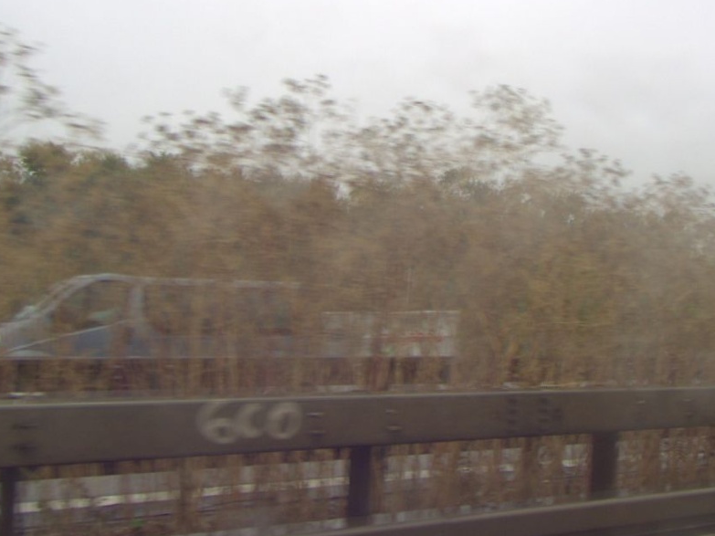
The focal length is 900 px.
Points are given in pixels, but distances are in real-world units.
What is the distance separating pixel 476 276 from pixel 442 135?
74 centimetres

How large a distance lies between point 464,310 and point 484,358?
458mm

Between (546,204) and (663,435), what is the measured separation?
1461 mm

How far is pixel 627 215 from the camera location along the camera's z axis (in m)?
4.32

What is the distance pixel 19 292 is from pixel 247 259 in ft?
2.93

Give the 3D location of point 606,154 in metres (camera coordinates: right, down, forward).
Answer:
(1.33, -0.58, 4.89)

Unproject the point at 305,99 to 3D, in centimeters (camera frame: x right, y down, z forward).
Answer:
(-24, -76, 427)

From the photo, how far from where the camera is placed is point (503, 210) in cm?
434

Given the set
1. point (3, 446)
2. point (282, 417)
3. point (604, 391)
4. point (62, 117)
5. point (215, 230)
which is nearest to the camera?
point (3, 446)

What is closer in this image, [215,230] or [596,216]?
[215,230]

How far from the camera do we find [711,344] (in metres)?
4.77

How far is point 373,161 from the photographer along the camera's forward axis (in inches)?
181

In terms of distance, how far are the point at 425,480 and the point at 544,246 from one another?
1240 millimetres

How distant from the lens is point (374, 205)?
14.7 ft

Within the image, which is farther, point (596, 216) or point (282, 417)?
point (596, 216)

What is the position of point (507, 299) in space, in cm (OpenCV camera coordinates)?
(78, 16, 471)

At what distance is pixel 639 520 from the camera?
384 centimetres

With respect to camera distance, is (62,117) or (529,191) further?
(529,191)

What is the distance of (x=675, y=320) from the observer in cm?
507

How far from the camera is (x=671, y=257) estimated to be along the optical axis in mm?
4868

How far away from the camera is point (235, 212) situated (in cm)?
413

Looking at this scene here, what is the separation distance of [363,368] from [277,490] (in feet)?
2.63

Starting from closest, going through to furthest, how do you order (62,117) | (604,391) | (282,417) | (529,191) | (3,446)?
1. (3,446)
2. (282,417)
3. (62,117)
4. (604,391)
5. (529,191)
